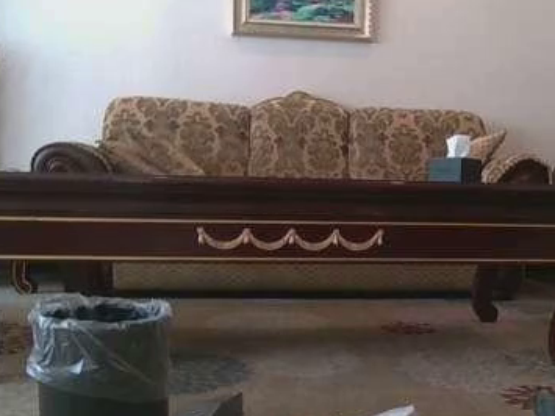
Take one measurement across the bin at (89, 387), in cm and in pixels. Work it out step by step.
Actual span ≈ 20.6 cm
Edges: (36, 386), (167, 390)
Span in pixels = √((167 − 36)² + (390 − 386)²) = 131 px
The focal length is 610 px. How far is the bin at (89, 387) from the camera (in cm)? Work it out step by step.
Distance = focal length × actual span ÷ span in pixels = 610 × 20.6 ÷ 131 = 95.9 cm
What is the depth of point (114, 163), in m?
2.60
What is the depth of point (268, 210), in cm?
147.8
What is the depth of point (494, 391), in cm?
150.1
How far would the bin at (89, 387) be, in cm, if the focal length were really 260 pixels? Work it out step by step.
Distance = focal length × actual span ÷ span in pixels = 260 × 20.6 ÷ 131 = 40.9 cm
